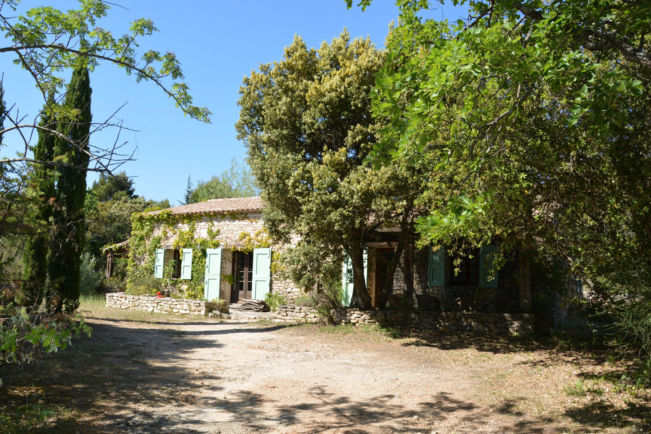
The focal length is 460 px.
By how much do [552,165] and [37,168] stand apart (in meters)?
6.79

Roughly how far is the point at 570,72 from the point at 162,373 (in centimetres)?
659

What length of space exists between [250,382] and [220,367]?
102cm

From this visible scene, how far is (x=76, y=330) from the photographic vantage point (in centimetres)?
317

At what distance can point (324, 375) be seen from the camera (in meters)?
7.43

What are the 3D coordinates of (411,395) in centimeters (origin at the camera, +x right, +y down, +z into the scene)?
(119, 246, 640)

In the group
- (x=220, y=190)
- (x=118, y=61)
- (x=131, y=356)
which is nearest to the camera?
(x=118, y=61)

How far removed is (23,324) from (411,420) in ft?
13.7

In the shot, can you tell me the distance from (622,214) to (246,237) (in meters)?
11.8

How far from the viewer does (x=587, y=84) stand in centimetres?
404

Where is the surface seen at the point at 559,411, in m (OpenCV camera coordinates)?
(2.85, 2.37, 5.68)

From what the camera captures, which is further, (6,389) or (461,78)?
(6,389)

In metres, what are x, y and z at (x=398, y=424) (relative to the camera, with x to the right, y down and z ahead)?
(0.81, 2.32, 5.18)

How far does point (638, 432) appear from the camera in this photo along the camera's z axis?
192 inches

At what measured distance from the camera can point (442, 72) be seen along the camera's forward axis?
12.9 ft

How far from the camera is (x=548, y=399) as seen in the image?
617 cm

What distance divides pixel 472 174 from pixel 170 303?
39.8 ft

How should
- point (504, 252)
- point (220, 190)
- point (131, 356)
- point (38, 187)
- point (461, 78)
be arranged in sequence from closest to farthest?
point (461, 78) < point (38, 187) < point (131, 356) < point (504, 252) < point (220, 190)

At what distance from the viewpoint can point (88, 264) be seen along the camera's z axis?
18.6 meters

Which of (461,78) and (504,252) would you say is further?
(504,252)

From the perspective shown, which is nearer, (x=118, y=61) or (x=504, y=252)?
(x=118, y=61)

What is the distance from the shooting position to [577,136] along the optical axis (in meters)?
6.39

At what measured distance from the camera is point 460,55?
149 inches
